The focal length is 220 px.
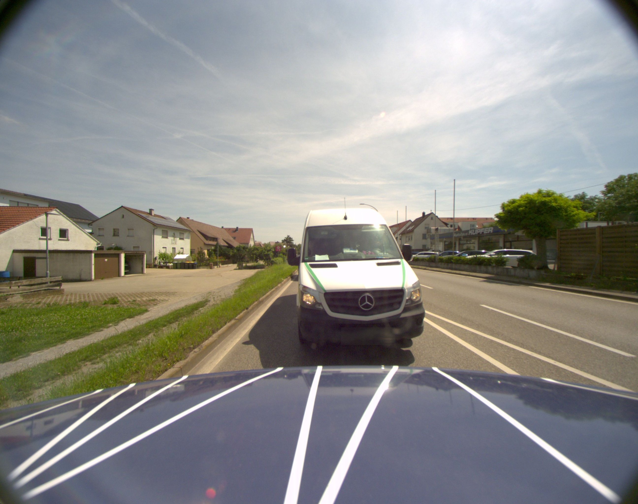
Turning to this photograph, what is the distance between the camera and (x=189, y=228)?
4999 centimetres

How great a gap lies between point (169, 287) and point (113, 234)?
2906 centimetres

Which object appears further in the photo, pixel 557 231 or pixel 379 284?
pixel 557 231

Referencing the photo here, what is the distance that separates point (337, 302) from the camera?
2.95m

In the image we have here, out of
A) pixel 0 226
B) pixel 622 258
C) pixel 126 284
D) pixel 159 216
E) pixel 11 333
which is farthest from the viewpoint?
pixel 159 216

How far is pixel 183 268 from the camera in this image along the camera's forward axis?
110ft

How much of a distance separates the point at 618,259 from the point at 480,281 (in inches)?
182

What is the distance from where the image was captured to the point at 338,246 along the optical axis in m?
5.11

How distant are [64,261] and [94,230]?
2031 centimetres

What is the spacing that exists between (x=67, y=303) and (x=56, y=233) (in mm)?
18082

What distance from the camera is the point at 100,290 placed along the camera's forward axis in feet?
45.1

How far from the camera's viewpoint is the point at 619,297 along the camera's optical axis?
6.75 m

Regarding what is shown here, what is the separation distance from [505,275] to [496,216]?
3.26 meters

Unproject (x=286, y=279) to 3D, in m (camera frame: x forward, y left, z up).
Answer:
(12.65, 1.92, -1.42)

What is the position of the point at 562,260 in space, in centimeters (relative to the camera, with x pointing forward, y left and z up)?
(909, -984, -26)

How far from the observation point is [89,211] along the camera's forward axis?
39.2 m

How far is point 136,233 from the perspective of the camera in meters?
33.8

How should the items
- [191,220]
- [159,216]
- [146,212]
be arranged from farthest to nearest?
[191,220] > [159,216] > [146,212]

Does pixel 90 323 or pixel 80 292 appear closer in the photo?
pixel 90 323

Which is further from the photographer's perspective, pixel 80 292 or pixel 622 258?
pixel 80 292

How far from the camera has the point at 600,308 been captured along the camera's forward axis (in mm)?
6028

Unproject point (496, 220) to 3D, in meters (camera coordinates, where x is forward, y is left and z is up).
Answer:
(11.69, -9.17, 1.76)

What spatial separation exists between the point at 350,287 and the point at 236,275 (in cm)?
2165
